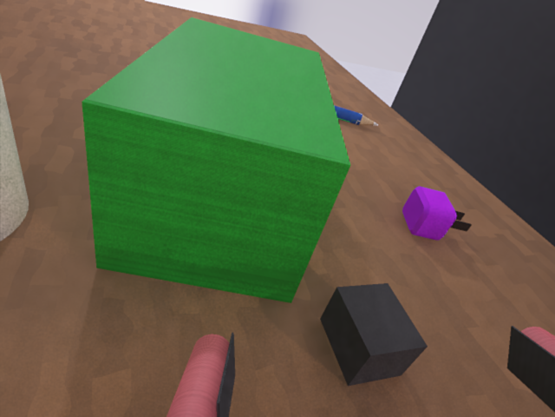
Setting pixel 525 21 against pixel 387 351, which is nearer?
pixel 387 351

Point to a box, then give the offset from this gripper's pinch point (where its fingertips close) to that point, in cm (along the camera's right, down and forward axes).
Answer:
(214,162), offset (-5.3, -6.1, 1.8)

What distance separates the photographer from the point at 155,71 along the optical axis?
15.0 cm

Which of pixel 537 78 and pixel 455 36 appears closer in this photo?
pixel 537 78

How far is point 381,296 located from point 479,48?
28.12 inches

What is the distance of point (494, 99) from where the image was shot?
0.651m

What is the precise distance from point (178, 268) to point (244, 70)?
103mm

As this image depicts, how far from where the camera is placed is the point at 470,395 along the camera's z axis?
161mm

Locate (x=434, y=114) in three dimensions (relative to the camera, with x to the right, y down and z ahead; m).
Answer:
(0.349, -0.209, 0.783)

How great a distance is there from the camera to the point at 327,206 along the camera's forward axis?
0.139 meters

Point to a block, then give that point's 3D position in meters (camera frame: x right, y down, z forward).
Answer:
[370,333], at (0.038, 0.051, 0.144)

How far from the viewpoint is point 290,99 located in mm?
164

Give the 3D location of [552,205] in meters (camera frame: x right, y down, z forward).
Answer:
(0.435, -0.005, 0.557)

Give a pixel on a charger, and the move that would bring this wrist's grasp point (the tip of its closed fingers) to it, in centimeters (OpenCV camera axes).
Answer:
[431,214], offset (7.3, -4.1, 12.4)

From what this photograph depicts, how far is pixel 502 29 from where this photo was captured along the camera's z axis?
63.9 centimetres

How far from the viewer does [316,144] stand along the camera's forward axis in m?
0.133

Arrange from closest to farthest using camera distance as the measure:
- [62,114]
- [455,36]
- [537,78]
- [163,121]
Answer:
[163,121] < [62,114] < [537,78] < [455,36]

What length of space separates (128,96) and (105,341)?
0.310 ft

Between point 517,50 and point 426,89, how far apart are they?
0.209m

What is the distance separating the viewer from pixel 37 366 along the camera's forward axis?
126mm
